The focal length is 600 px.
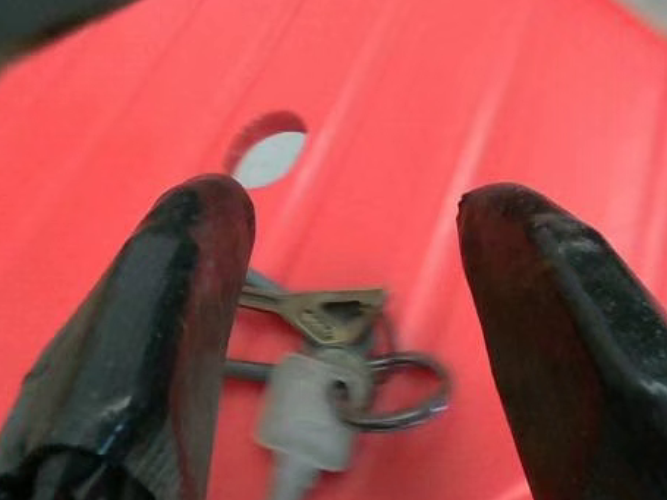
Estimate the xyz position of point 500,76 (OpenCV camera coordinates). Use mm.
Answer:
(48, -50, 167)

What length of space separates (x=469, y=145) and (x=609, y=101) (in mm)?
38

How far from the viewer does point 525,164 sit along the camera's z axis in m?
0.151

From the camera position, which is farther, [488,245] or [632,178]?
[632,178]

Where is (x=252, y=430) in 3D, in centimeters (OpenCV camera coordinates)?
(-1.8, 3.9, 13.1)

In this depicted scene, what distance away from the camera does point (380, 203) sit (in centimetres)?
15.7

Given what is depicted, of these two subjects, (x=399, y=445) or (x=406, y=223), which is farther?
(x=406, y=223)

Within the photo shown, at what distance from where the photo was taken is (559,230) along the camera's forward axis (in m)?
0.071

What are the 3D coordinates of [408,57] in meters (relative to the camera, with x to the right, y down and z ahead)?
(0.024, -0.061, 0.183)

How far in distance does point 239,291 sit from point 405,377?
4.7 cm

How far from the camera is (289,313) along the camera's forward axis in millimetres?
144

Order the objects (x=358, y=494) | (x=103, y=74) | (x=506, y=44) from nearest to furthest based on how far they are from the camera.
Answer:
(x=358, y=494)
(x=506, y=44)
(x=103, y=74)

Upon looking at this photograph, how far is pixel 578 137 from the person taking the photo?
150mm

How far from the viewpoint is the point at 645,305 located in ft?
0.207

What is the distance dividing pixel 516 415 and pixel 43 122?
223 mm

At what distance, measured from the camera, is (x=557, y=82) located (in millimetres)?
160

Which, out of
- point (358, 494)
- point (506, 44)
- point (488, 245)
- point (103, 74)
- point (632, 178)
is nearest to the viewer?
point (488, 245)

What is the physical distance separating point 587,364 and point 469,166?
0.100 metres

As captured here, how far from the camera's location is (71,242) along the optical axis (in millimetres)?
190

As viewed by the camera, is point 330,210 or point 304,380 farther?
point 330,210

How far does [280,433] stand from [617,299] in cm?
7.8

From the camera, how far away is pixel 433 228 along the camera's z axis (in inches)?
5.82
